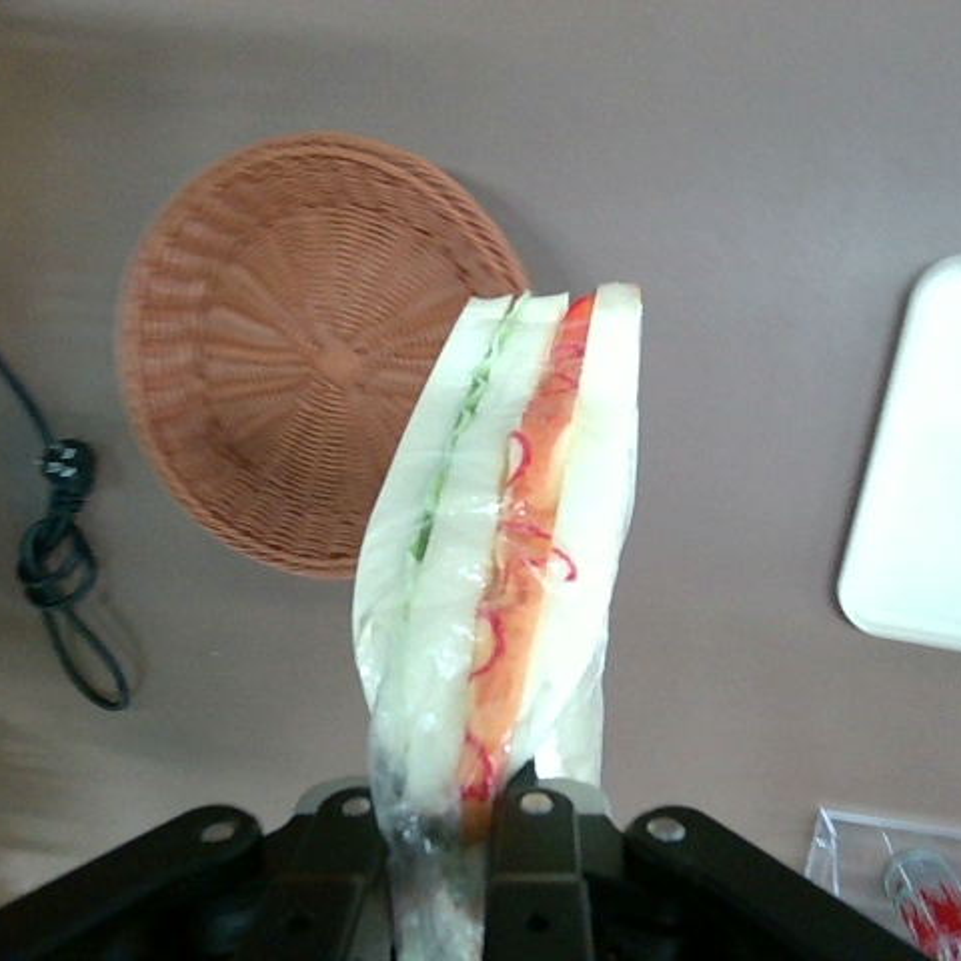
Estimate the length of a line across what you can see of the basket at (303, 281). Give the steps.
Real size ≈ 28.5 cm
Edges: (186, 509), (401, 150)
Apparent size = √((401 − 186)² + (509 − 150)²) = 418 px
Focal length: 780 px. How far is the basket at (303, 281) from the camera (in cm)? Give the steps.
Distance = focal length × real size / apparent size = 780 × 28.5 / 418 = 53.2 cm
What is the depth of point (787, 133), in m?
0.506
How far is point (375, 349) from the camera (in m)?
0.548
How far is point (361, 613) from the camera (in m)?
0.143
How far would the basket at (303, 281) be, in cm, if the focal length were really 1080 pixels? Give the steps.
Distance = focal length × real size / apparent size = 1080 × 28.5 / 418 = 73.6 cm
